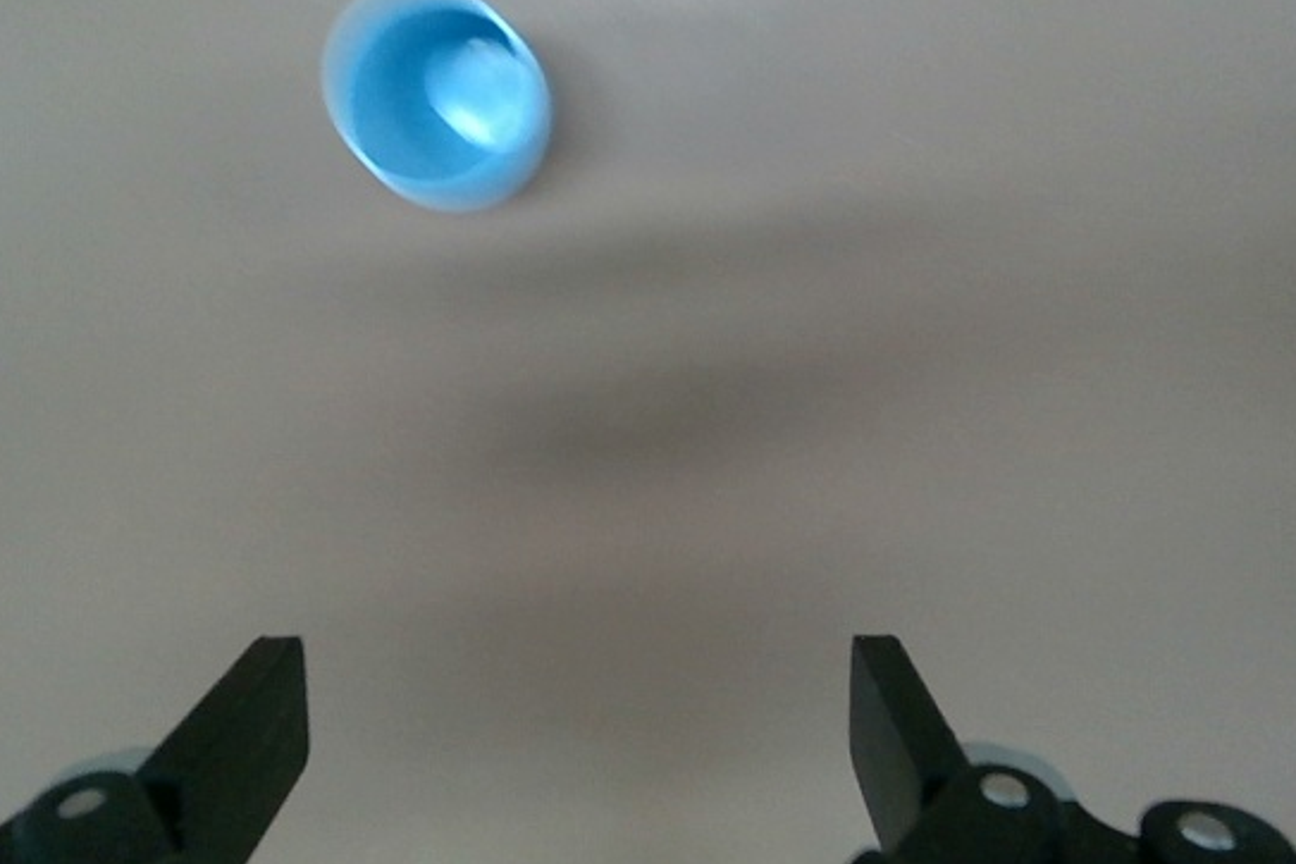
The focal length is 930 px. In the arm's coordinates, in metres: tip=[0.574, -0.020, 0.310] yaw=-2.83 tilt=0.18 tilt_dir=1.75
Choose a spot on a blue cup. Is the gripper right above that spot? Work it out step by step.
Blue cup: pixel (437, 99)
Spot straight below the gripper: (633, 269)
Gap right in the image: about -0.087 m
Gap up in the image: about 0.085 m
Image right, in the arm's axes = (cos(yaw), sin(yaw)) = (cos(-2.83), sin(-2.83)) = (-0.952, -0.307)
Image up, in the arm's axes = (-sin(yaw), cos(yaw)) = (0.307, -0.952)
Move = gap right * image right + gap up * image up = -0.087 * (-0.952, -0.307) + 0.085 * (0.307, -0.952) = (0.109, -0.054) m
Goal = tip + move = (0.574, -0.020) + (0.109, -0.054) = (0.683, -0.074) m
Distance to move = sqrt(0.109^2 + (-0.054)^2) = 0.122 m
Lined up (within 0.02 m)? 0.122 >= 0.02, so no
